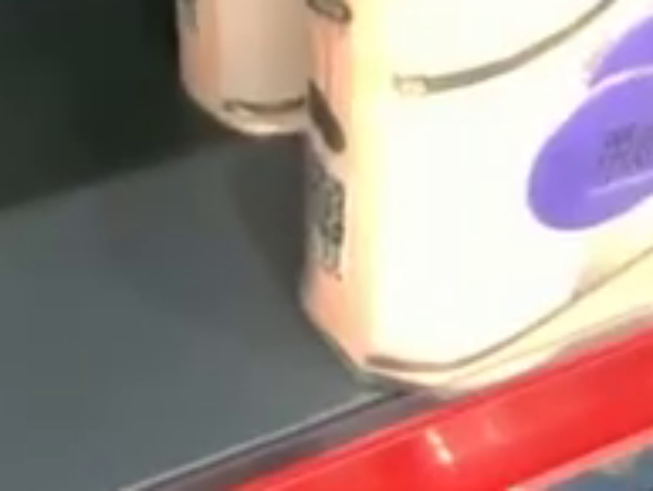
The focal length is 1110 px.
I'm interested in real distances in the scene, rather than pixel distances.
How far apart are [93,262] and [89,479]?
90 millimetres

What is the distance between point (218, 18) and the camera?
37.7 cm

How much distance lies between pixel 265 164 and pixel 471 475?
137mm

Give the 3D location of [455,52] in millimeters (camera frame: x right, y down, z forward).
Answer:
(26, -39, 237)

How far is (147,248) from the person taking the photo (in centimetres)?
36.6

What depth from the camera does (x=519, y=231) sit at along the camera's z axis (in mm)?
279

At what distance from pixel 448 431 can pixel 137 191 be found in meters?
0.14

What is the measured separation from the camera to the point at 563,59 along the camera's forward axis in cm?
24.7

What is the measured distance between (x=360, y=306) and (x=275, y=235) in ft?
0.28

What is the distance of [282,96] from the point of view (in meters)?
0.40

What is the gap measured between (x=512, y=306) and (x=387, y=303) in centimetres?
3.5

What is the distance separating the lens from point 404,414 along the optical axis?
0.32m

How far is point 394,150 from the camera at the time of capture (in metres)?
0.26

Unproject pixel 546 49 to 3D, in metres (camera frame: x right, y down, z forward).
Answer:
(0.045, -0.041, 0.244)

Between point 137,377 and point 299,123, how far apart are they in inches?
5.00

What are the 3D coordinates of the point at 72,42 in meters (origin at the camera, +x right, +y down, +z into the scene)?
(-0.101, -0.080, 0.445)

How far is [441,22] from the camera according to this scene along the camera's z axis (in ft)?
0.76

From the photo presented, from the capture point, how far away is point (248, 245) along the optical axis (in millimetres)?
370
